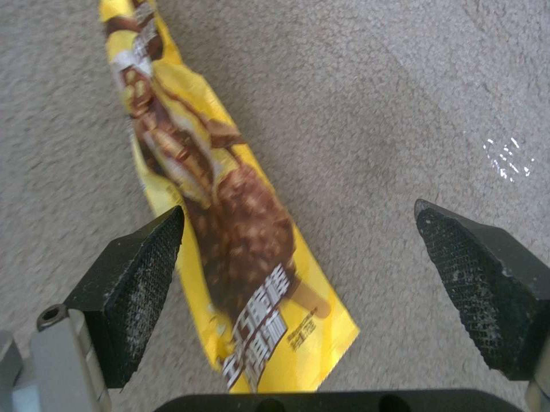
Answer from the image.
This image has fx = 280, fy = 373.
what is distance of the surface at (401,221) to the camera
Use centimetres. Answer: 15.6 centimetres
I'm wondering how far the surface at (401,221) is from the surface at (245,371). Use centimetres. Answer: 10.3 centimetres
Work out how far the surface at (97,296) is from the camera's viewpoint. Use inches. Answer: 3.0 inches
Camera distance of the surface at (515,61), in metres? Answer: 0.166 metres
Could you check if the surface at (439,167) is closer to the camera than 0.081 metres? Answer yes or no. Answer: No
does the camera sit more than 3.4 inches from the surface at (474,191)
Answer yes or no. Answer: Yes
